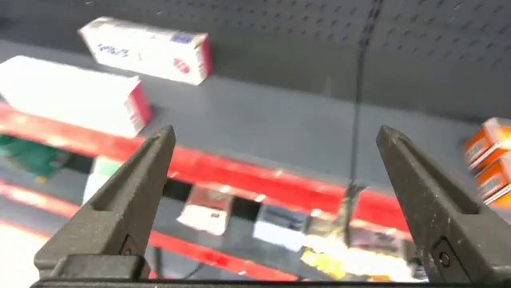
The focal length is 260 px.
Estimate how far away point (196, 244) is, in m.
0.667
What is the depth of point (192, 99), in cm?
38.6
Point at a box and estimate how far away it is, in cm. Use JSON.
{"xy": [164, 53], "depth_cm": 37.4}
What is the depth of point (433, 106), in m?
0.376
